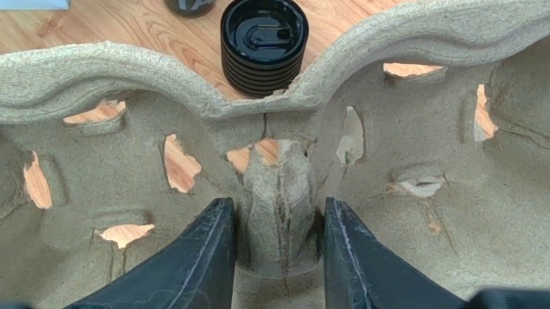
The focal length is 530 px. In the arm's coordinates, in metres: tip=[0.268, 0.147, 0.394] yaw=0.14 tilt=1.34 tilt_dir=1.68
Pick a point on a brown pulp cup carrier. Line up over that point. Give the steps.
Brown pulp cup carrier: at (447, 142)
Going straight down, the gripper lands at: (274, 212)
Offset right in the picture ≈ 0.060 m
Offset up in the picture ≈ 0.029 m
Picture right, in the arm's axes = (cos(yaw), sin(yaw)) = (cos(0.14), sin(0.14)) = (0.990, 0.140)
Picture up, in the arm's axes = (-sin(yaw), cos(yaw)) = (-0.140, 0.990)
Move = offset right × picture right + offset up × picture up = 0.060 × (0.990, 0.140) + 0.029 × (-0.140, 0.990) = (0.055, 0.037) m
Goal = tip + move = (0.268, 0.147) + (0.055, 0.037) = (0.323, 0.184) m
Length of the move = √(0.055² + 0.037²) = 0.066 m
Lined up already (within 0.02 m)? 0.066 ≥ 0.02, so no
